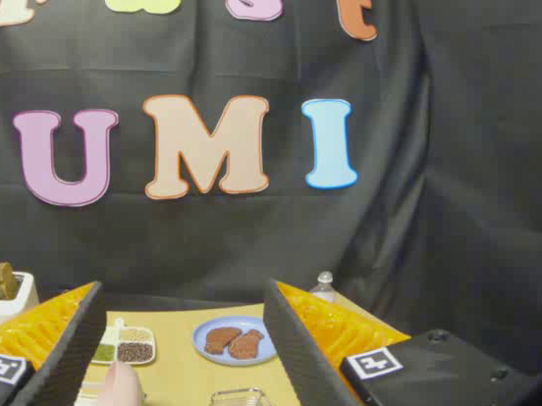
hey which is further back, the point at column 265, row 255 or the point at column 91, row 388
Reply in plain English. Out of the point at column 265, row 255 and the point at column 91, row 388, the one further from the camera is the point at column 265, row 255.
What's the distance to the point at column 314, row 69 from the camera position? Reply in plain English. Measured from the camera, the point at column 314, row 69 is 0.95m away.
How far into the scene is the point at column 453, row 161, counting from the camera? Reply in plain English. Measured from the camera, the point at column 453, row 161 is 0.97m away.
